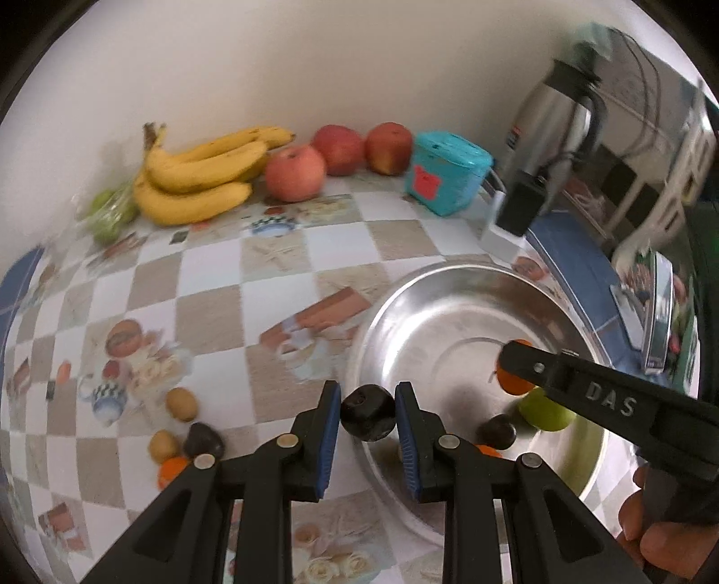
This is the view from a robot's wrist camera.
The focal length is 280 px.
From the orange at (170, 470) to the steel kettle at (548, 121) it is 562 mm.
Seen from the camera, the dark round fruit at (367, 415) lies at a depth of 110 mm.
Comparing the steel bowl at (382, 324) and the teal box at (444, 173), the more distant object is the teal box.
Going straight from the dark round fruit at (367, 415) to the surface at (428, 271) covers 140 mm.
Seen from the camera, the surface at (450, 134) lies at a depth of 274 mm.
